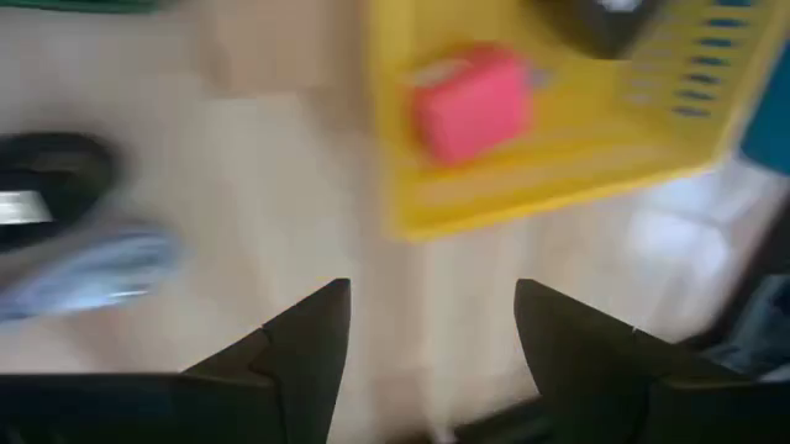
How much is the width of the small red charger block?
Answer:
46 millimetres
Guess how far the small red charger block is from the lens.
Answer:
146 millimetres
